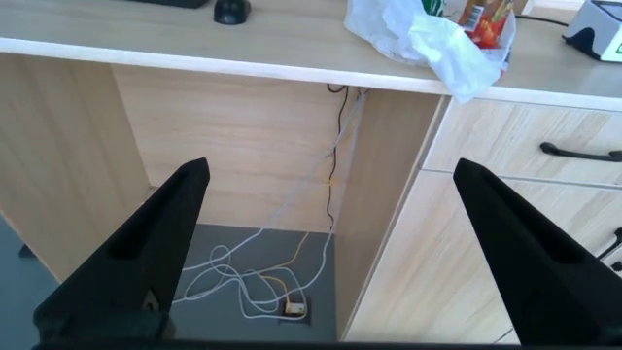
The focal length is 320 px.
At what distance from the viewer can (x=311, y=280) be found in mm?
1177

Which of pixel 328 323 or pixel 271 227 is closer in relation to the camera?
pixel 328 323

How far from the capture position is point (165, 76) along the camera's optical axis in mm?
881

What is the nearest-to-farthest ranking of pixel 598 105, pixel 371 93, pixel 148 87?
pixel 598 105, pixel 371 93, pixel 148 87

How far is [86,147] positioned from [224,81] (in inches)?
15.39

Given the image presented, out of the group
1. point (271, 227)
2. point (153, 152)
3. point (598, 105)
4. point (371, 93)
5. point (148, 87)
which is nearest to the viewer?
point (598, 105)

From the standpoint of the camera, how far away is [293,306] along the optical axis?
111.3 cm

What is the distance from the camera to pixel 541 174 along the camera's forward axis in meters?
0.507

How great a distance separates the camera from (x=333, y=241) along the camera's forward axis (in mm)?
1279

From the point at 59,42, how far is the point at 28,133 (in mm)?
375

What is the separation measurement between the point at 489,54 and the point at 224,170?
879 millimetres

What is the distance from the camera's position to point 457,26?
33.1cm

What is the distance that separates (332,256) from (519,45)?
0.914 m

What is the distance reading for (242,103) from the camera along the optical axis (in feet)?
3.063

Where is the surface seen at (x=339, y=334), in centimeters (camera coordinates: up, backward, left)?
(-49.7, -103.2, -9.4)

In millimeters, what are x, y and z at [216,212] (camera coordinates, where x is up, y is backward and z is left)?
(-122, -1250, 368)

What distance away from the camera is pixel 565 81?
44.3cm

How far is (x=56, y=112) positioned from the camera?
2.289ft

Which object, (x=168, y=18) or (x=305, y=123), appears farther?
(x=305, y=123)

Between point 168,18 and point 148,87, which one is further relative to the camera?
point 148,87

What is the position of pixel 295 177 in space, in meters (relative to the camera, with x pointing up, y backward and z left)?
(0.013, -1.119, 0.051)

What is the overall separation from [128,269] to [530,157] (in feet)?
1.839

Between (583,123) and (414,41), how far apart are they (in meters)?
0.296
